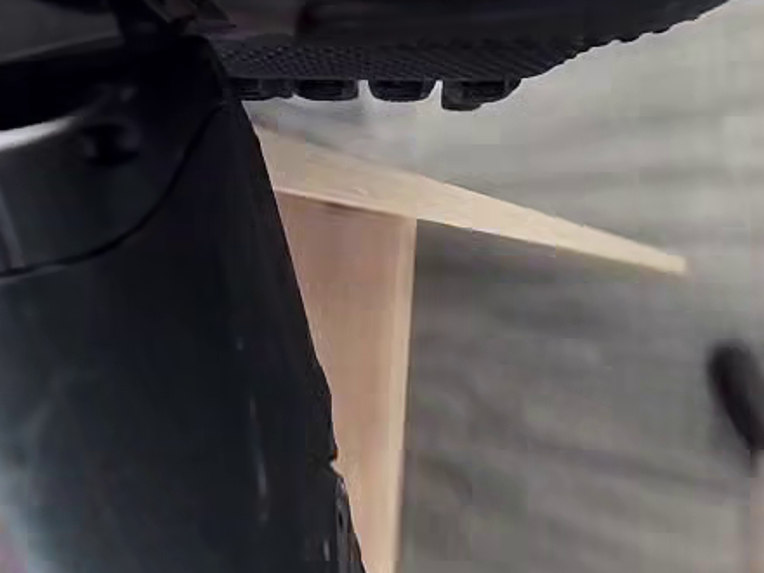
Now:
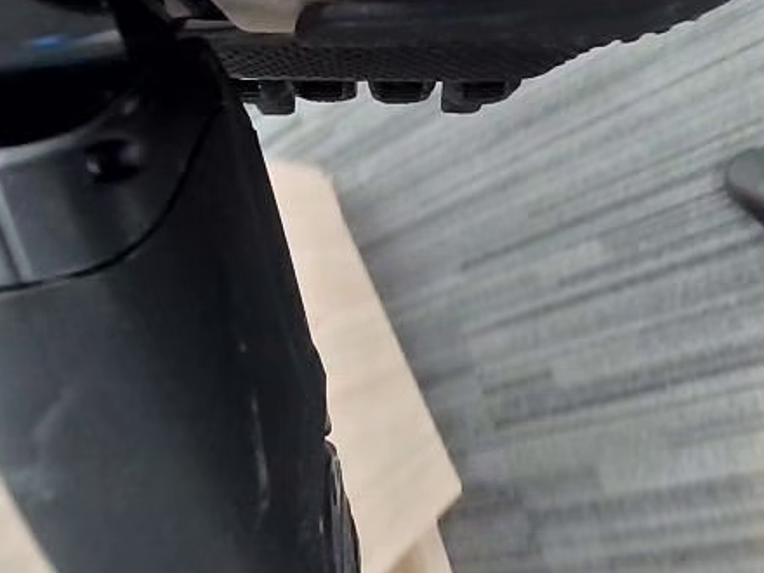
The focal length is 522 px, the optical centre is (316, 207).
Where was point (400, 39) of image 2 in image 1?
on the gripper
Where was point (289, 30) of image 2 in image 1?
on the gripper
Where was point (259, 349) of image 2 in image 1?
on the gripper
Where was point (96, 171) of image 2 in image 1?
on the gripper
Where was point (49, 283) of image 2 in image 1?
on the gripper
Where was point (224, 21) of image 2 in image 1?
on the gripper
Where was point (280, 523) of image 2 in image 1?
on the gripper
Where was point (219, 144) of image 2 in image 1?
on the gripper
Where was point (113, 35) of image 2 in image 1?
on the gripper
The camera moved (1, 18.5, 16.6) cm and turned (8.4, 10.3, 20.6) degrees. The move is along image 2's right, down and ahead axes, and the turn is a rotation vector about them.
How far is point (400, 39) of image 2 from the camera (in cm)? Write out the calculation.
In image 1: it moves with the camera, so can't triangulate
Estimated depth ≈ 6.6 cm
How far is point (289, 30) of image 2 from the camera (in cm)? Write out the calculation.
In image 1: it moves with the camera, so can't triangulate
Estimated depth ≈ 6.6 cm
